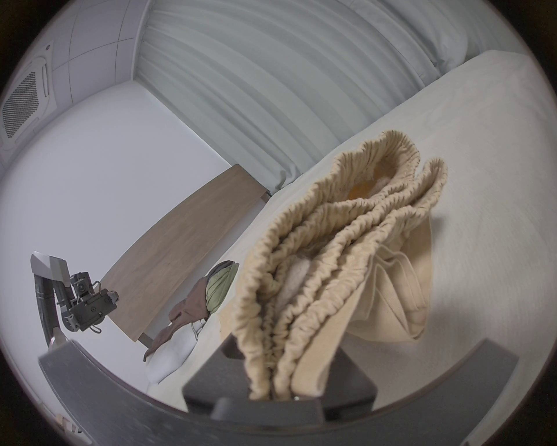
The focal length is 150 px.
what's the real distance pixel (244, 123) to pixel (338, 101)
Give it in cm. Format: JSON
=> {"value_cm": 70.5}
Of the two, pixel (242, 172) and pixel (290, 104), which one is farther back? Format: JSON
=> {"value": "pixel (242, 172)"}
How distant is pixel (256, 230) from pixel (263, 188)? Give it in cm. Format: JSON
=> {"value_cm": 73.6}
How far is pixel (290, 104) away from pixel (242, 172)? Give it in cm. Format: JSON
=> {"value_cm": 71.4}
